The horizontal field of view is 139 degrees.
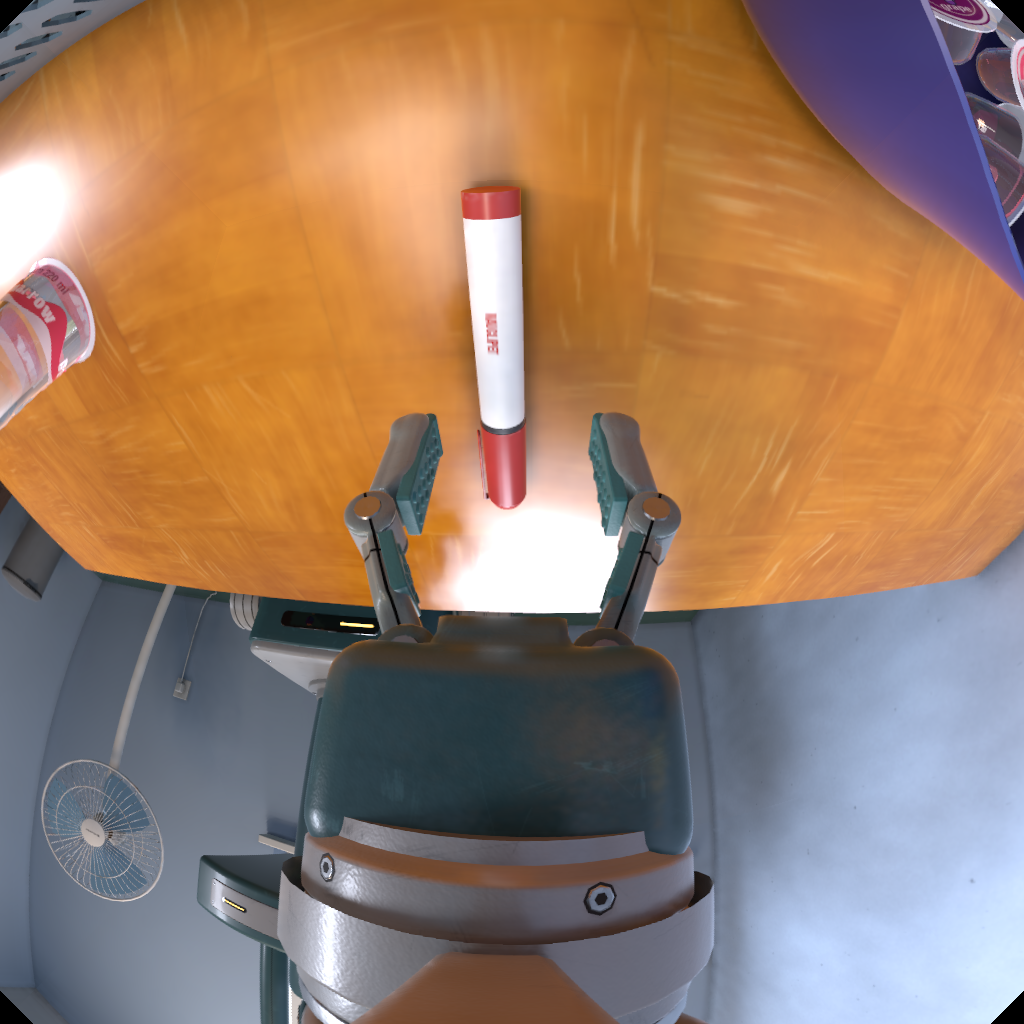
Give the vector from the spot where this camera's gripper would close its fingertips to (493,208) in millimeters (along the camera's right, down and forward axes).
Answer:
(-6, -65, -24)

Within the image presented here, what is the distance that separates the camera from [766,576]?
271mm

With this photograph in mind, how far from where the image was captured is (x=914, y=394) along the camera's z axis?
0.454 ft

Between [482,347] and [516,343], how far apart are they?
11 millimetres

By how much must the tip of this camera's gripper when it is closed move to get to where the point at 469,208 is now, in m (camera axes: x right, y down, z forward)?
(-0.012, -0.067, -0.023)

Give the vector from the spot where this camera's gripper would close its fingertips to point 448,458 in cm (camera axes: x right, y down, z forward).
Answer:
(-3.0, -0.7, 7.5)

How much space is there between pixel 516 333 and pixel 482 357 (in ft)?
0.047

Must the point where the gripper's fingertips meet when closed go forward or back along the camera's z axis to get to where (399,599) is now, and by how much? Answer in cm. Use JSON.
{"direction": "back", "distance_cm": 3.6}

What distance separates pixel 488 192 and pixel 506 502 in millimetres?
128

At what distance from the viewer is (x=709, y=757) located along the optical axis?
41.94 inches

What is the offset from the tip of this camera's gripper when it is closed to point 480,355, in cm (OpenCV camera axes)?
(-1.1, -3.5, 1.6)

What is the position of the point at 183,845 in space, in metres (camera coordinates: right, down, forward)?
(-1.175, 1.193, 0.835)

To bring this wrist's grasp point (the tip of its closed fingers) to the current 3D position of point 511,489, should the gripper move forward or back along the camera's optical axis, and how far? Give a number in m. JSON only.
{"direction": "forward", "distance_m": 0.064}

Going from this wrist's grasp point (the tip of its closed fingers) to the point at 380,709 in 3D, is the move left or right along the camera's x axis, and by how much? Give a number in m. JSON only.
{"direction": "left", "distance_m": 0.019}

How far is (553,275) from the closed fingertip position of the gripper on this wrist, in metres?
0.063

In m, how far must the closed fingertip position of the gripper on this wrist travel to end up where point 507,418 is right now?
0.039

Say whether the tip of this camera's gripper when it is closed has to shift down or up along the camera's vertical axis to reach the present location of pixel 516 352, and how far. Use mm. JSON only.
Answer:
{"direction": "up", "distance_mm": 36}

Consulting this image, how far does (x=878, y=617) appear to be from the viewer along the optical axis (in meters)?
0.478

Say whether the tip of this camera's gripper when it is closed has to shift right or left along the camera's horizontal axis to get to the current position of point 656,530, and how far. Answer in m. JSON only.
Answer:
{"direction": "right", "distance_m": 0.031}

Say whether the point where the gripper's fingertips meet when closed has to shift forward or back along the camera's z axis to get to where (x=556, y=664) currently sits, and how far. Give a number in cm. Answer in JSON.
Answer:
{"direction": "back", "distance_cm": 6.1}
